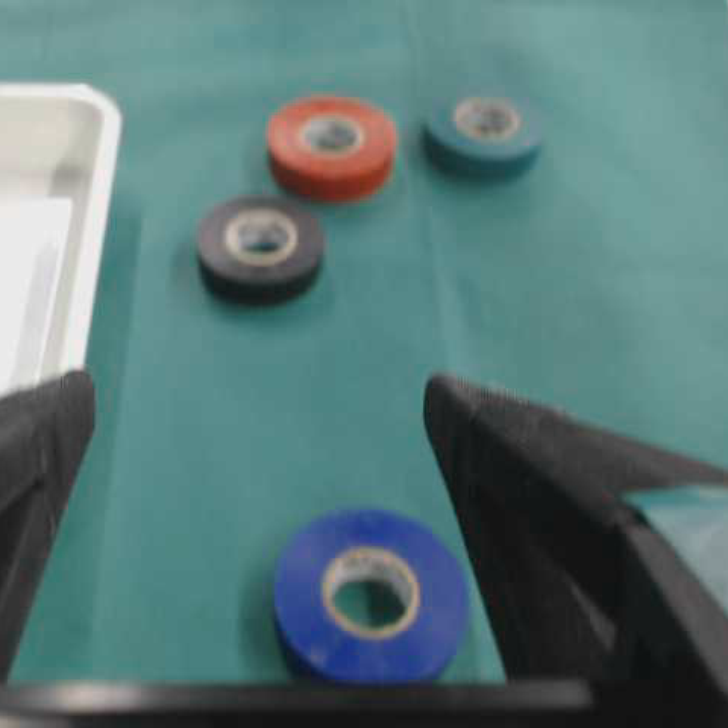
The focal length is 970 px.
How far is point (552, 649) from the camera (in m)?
0.124
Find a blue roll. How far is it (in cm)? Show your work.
Pixel: (348, 546)
Edges: (275, 596), (466, 596)
Apparent span = 466 - 275 = 191 px
True span ≈ 7.4 cm
Distance from the camera = focal length · true span / apparent span = 970 · 7.4 / 191 = 37.6 cm
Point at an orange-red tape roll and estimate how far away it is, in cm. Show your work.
Pixel: (331, 143)
Edges: (269, 148), (395, 148)
Apparent span = 395 - 269 = 126 px
True span ≈ 7.1 cm
Distance from the camera = focal length · true span / apparent span = 970 · 7.1 / 126 = 54.7 cm
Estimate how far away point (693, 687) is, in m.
0.085
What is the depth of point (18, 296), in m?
0.490
